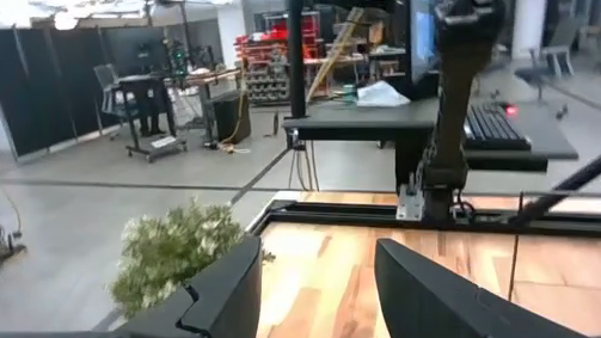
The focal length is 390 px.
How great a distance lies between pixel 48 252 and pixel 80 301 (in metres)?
0.703

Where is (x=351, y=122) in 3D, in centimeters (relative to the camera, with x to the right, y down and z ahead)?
(13.7, -12.4, 105.4)

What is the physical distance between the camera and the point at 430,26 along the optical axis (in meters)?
1.015

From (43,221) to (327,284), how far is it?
3013 mm

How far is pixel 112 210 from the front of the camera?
2.838 meters

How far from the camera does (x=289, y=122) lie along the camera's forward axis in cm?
113.5

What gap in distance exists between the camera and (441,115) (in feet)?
2.118

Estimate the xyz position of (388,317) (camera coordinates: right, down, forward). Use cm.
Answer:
(2.1, 3.6, 9.4)

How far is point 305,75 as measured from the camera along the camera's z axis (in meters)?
1.119

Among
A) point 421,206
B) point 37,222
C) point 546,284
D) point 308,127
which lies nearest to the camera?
point 546,284

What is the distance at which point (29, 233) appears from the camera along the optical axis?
8.706ft

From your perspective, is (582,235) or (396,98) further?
(396,98)

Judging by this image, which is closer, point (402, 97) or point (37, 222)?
point (402, 97)

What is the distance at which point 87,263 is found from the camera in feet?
7.307

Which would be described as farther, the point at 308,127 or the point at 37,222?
the point at 37,222

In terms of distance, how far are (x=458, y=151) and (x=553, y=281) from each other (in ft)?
0.809

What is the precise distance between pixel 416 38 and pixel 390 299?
97.5 centimetres

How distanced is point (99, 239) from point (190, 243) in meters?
2.419

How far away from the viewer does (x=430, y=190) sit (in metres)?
0.740

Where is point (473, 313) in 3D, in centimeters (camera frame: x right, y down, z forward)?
(2.9, 2.4, 6.4)

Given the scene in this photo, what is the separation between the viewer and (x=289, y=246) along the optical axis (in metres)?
0.648

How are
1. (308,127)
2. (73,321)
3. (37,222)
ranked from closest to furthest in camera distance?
1. (308,127)
2. (73,321)
3. (37,222)

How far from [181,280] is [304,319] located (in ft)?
0.600
